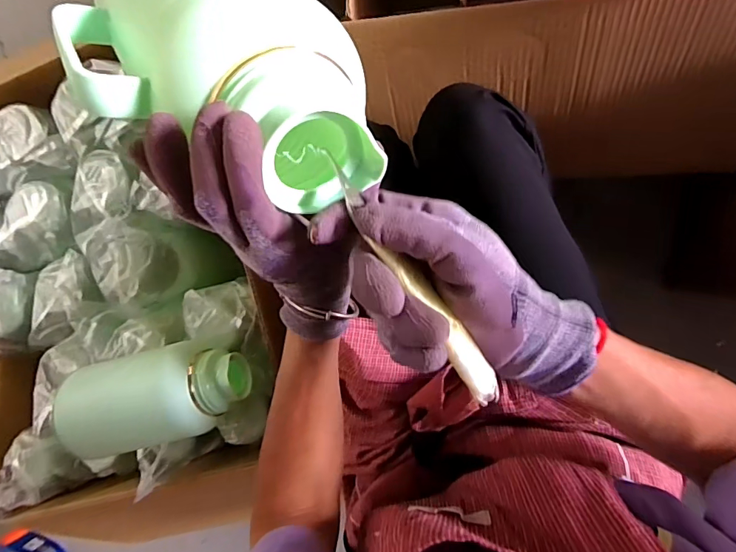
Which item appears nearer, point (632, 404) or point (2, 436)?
point (632, 404)

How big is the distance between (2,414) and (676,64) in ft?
3.498

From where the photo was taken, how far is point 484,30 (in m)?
0.430

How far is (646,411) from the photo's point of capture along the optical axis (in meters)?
0.261

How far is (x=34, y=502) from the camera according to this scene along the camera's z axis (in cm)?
71.8

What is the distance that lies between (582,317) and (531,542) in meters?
0.162

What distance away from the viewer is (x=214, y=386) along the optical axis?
56.0 centimetres

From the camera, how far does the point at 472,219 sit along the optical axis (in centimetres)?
23.3

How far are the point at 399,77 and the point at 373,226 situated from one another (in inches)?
13.39

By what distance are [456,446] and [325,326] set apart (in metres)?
0.208

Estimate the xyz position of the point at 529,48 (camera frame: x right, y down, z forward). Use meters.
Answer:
(0.169, -0.235, 0.434)

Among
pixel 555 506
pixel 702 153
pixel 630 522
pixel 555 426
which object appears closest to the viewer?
pixel 630 522

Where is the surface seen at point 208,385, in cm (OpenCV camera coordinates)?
(-19.6, 13.6, 55.9)

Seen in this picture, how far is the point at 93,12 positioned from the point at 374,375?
362 mm

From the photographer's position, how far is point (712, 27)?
1.276 ft

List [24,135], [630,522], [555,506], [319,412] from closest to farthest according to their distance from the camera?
[630,522] → [555,506] → [319,412] → [24,135]

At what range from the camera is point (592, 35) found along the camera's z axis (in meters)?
0.413

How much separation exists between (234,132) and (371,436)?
374 mm

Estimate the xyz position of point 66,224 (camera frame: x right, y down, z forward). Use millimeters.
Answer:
(-462, -80, 718)

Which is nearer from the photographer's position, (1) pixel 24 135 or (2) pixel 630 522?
(2) pixel 630 522

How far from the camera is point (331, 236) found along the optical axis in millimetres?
230

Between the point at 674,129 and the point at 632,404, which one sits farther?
the point at 674,129

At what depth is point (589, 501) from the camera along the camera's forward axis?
271 mm
